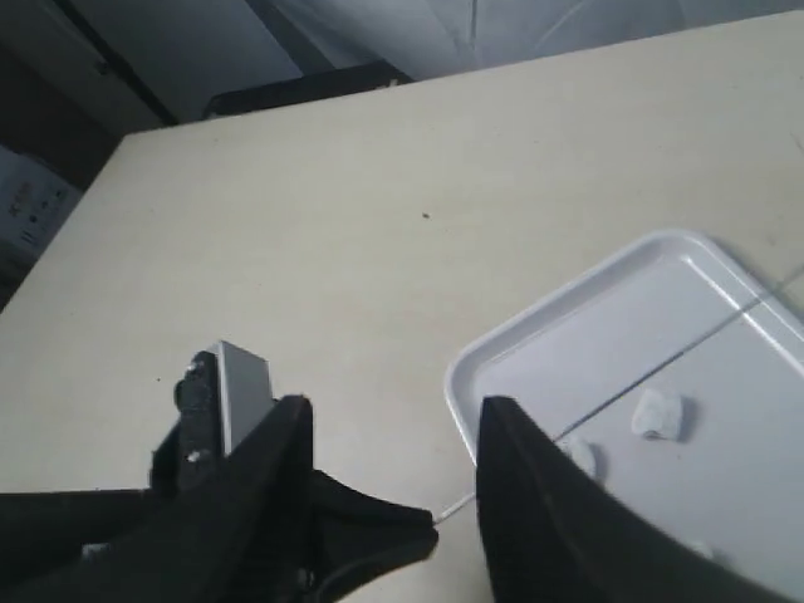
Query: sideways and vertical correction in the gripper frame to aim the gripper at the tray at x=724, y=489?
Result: 0.166 metres to the right, 0.140 metres down
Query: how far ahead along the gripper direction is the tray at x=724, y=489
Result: 0.155 metres
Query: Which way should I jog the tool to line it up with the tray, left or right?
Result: Right
